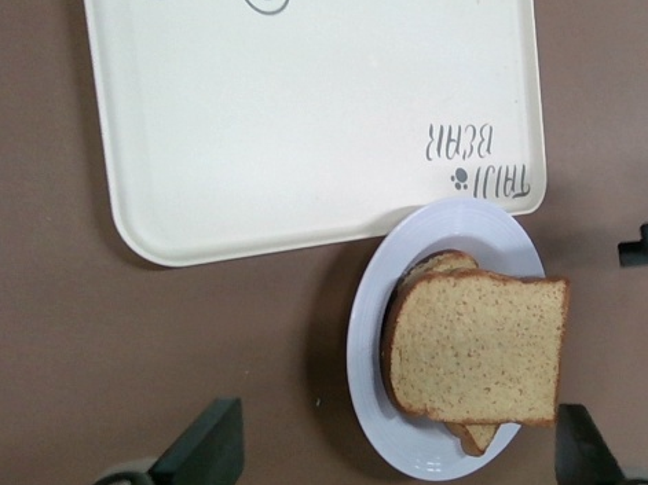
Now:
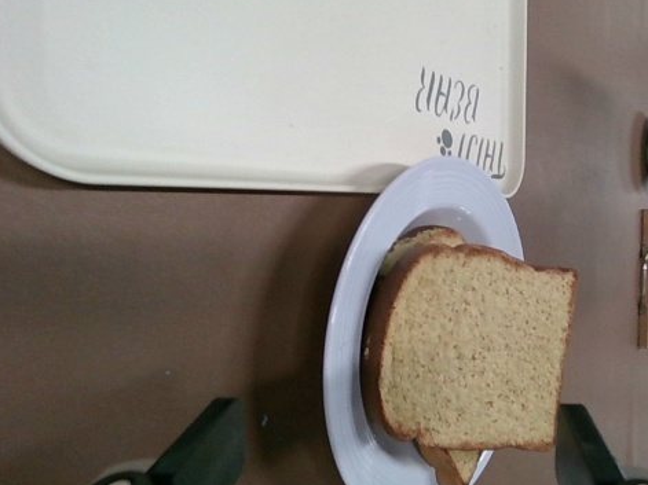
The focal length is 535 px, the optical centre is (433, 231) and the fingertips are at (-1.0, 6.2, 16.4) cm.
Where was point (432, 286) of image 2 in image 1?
[428, 304]
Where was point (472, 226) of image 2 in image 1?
[483, 245]
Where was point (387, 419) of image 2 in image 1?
[399, 401]
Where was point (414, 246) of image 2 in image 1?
[425, 270]
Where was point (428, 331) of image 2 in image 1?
[427, 337]
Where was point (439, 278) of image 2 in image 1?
[433, 297]
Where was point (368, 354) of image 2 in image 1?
[383, 355]
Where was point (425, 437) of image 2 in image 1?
[432, 414]
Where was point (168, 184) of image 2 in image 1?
[232, 257]
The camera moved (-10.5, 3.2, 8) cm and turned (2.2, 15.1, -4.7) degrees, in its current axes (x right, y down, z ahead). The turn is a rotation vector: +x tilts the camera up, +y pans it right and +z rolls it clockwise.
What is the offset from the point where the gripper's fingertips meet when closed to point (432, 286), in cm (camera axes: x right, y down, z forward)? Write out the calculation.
Match in image 1: (428, 304)
Lens distortion: small
Corrected for the turn = (428, 304) rotated by (-2.2, -15.1, 4.7) degrees = (276, 322)
Parallax in x = 276 - 432 = -156 px
Pixels from centre = 276 - 433 = -157 px
Depth = (focal length * move right - pixels from centre * move ahead) / parallax = (535 * (-10.5) - (-157) * 8) / (-156) = (-5617.5 - (-1256)) / (-156) = -4361.5 / (-156) = 28.0 cm
Right of the camera = (x - centre x) * depth / focal length = (432 - 433) * 28.0 / 535 = -0.1 cm
Down from the camera = (y - centre y) * depth / focal length = (286 - 231) * 28.0 / 535 = 2.9 cm
From the fingertips = (right, down, depth) - fingertips = (-0.1, 2.9, 28.0) - (-1.0, 6.2, 16.4) = (0.9, -3.3, 11.6) cm
Would closing now pinch that exact spot? no
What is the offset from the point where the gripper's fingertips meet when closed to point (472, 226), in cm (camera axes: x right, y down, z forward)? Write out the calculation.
Match in image 1: (483, 245)
Lens distortion: small
Corrected for the turn = (483, 245) rotated by (-2.2, -15.1, 4.7) degrees = (339, 264)
Parallax in x = 339 - 472 = -133 px
Pixels from centre = 339 - 433 = -94 px
Depth = (focal length * move right - pixels from centre * move ahead) / parallax = (535 * (-10.5) - (-94) * 8) / (-133) = (-5617.5 - (-752)) / (-133) = -4865.5 / (-133) = 36.6 cm
Right of the camera = (x - centre x) * depth / focal length = (472 - 433) * 36.6 / 535 = 2.7 cm
Down from the camera = (y - centre y) * depth / focal length = (226 - 231) * 36.6 / 535 = -0.3 cm
From the fingertips = (right, down, depth) - fingertips = (2.7, -0.3, 36.6) - (-1.0, 6.2, 16.4) = (3.7, -6.5, 20.2) cm
Would closing now pinch that exact spot? no
